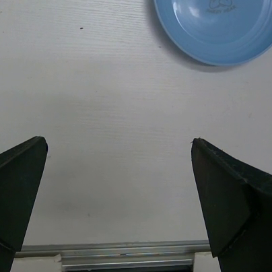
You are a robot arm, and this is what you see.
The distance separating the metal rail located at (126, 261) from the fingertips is 13 inches.
